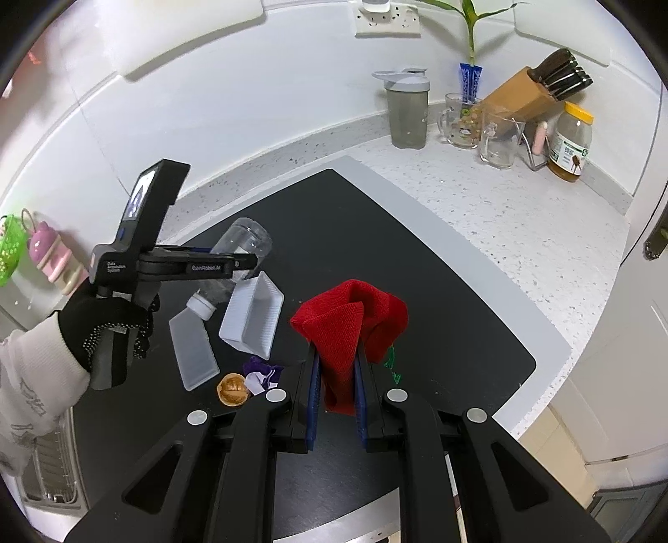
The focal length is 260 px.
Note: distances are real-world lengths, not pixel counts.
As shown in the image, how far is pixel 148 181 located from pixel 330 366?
0.651 feet

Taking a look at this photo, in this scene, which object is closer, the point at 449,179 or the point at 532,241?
the point at 532,241

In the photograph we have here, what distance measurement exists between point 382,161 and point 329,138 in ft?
0.38

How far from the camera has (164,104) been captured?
257mm

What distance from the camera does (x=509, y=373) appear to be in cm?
19.7

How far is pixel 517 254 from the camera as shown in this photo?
0.897 feet

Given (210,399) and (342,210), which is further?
(342,210)

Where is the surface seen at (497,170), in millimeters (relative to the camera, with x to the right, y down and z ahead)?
(309, -217, 386)

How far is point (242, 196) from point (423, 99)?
384mm

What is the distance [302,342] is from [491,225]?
0.29 metres

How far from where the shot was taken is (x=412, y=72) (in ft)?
1.07

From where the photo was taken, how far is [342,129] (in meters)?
0.44

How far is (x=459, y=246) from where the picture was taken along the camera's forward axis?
0.29 meters

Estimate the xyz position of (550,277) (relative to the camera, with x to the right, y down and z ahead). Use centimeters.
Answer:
(27.6, -0.8, 24.5)

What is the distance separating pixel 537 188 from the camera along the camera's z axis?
1.129 feet

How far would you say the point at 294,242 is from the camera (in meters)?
0.34

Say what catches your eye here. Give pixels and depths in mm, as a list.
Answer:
- red cloth (351, 322): 103 mm
- counter (501, 201): 334 mm
- walnut (232, 389): 220 mm
- frosted lid (193, 351): 259 mm
- white tray (253, 315): 238 mm

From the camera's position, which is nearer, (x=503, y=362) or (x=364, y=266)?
(x=503, y=362)
